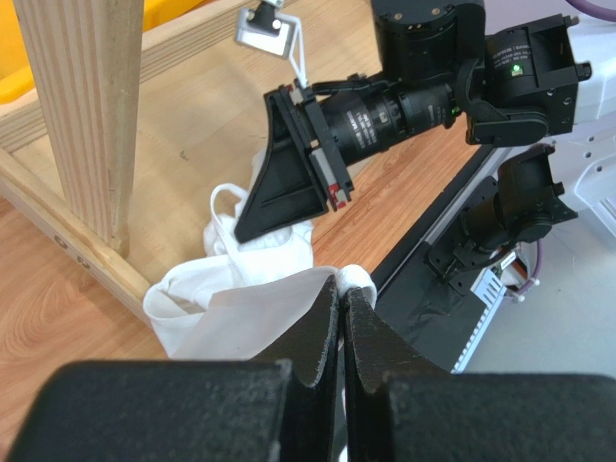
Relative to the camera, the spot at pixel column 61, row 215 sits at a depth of 32.0cm.
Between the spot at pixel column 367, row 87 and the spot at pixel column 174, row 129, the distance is 21.6cm.
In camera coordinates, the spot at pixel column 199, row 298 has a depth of 32.5cm.
